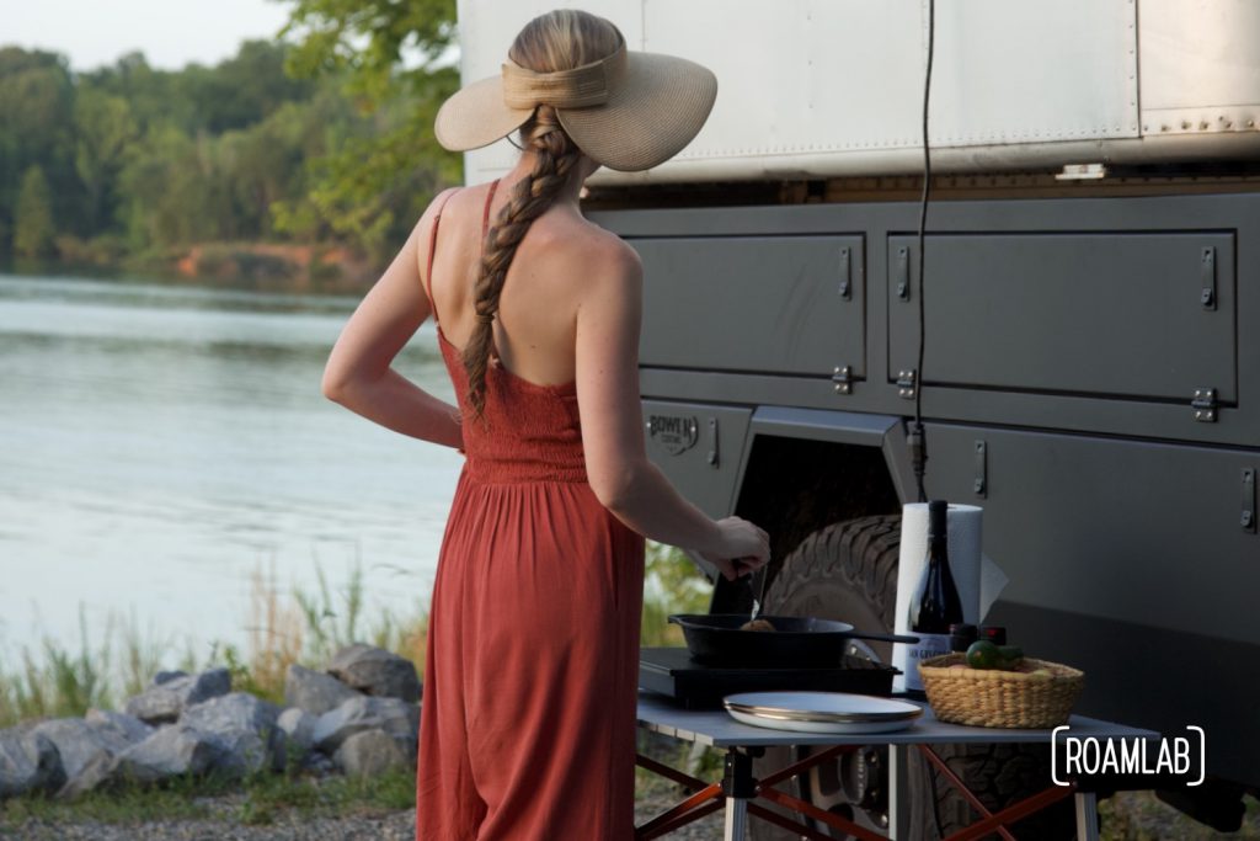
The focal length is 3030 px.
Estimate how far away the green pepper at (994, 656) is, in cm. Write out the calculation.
Edges: (965, 654), (1023, 655)
True span ~ 10.1 cm
Apparent span = sqrt((1023 - 965)**2 + (655 - 654)**2) = 58 px
Distance = focal length * true span / apparent span = 3030 * 10.1 / 58 = 527.6 cm
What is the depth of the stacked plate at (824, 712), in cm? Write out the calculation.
Edges: (724, 709), (925, 711)
True span ~ 33.6 cm
Apparent span = sqrt((925 - 724)**2 + (711 - 709)**2) = 201 px
Distance = focal length * true span / apparent span = 3030 * 33.6 / 201 = 506.5 cm
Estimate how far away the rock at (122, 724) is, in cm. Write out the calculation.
Edges: (87, 711), (143, 738)
True span ~ 23.3 cm
Apparent span = sqrt((143 - 87)**2 + (738 - 711)**2) = 62 px
Distance = focal length * true span / apparent span = 3030 * 23.3 / 62 = 1138.7 cm
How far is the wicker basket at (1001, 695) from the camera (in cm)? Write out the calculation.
Edges: (920, 675), (1084, 684)
True span ~ 28.1 cm
Apparent span = sqrt((1084 - 920)**2 + (684 - 675)**2) = 164 px
Distance = focal length * true span / apparent span = 3030 * 28.1 / 164 = 519.2 cm
